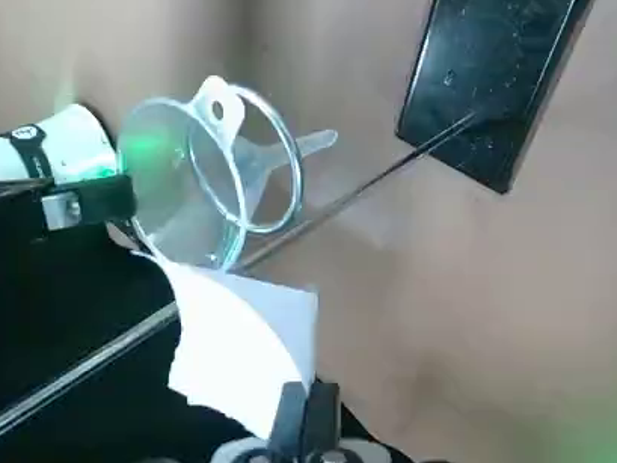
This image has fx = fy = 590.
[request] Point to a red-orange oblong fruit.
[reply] Not in frame.
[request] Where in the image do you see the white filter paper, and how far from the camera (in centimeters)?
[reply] (233, 346), 18.1 cm
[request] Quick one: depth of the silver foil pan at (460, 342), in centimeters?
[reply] Not found.
